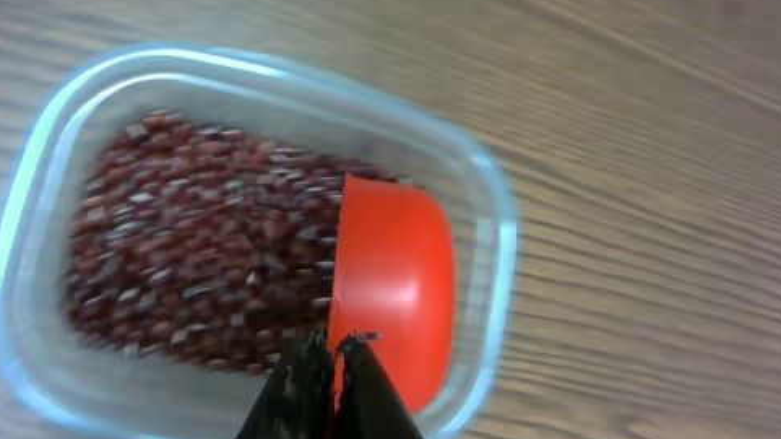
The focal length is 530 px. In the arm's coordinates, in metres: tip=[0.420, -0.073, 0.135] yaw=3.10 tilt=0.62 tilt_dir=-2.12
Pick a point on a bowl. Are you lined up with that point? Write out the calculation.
Bowl: at (150, 402)
Where the gripper would land if it went straight down: (248, 294)
Error right in the image: about -0.034 m
Error up in the image: about -0.028 m
Image right, in the arm's axes = (cos(yaw), sin(yaw)) = (cos(3.10), sin(3.10)) = (-0.999, 0.042)
Image up, in the arm's axes = (-sin(yaw), cos(yaw)) = (-0.042, -0.999)
Move = error right * image right + error up * image up = -0.034 * (-0.999, 0.042) + (-0.028) * (-0.042, -0.999) = (0.035, 0.027) m
New position = tip + move = (0.420, -0.073) + (0.035, 0.027) = (0.455, -0.046) m
Length of the move = sqrt(0.035^2 + 0.027^2) = 0.044 m
Lined up (within 0.02 m)? 0.044 >= 0.02, so no
